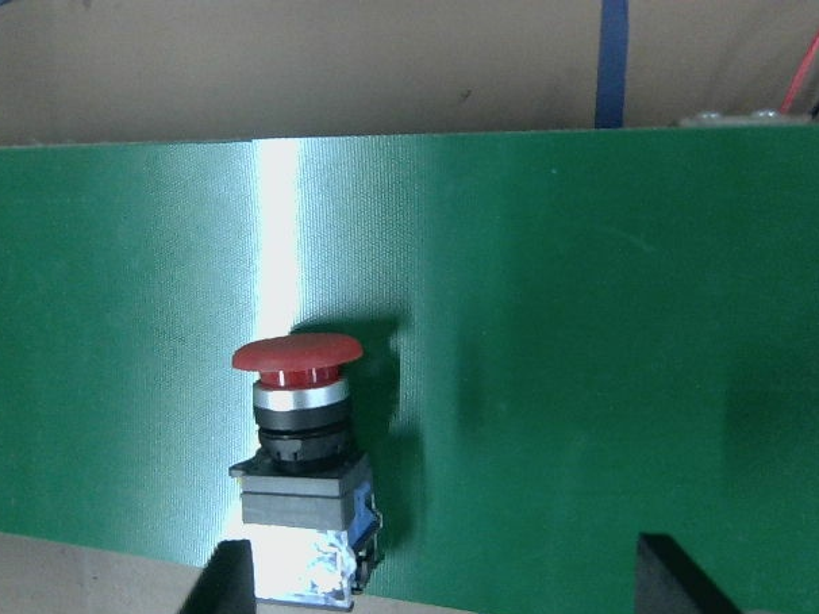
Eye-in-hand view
In camera coordinates, the red-capped button located at <293, 361> has a depth of 177 mm.
Relative to the gripper, the red-capped button located at <293, 361> is on the left.
The gripper, to aim squarely at the red-capped button located at <293, 361>, must move in the image up.
